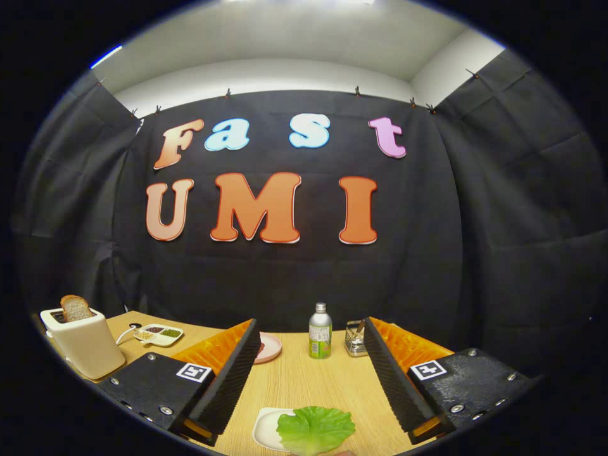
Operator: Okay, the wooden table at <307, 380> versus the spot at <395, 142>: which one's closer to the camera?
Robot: the wooden table at <307, 380>
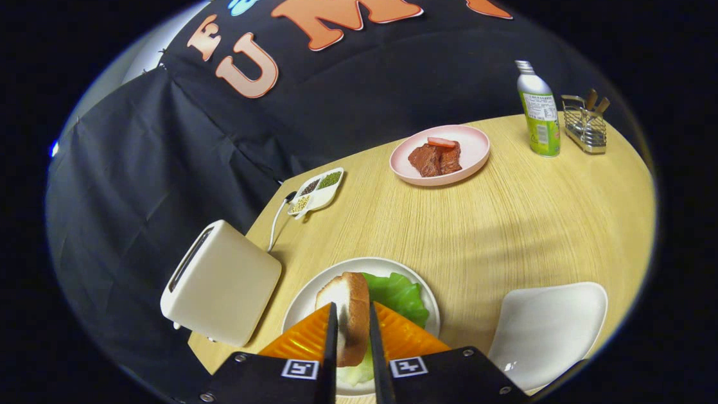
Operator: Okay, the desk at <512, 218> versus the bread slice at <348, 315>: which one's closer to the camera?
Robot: the bread slice
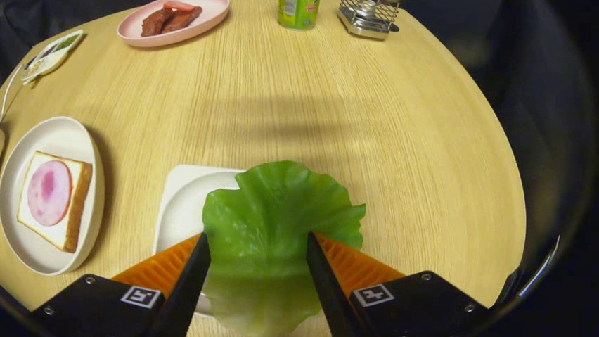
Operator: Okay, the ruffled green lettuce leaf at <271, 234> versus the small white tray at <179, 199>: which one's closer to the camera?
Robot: the ruffled green lettuce leaf
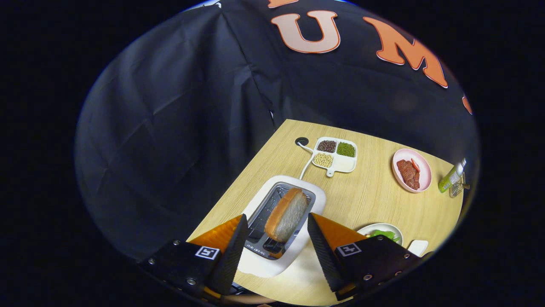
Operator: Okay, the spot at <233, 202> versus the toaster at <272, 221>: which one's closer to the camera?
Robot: the toaster at <272, 221>
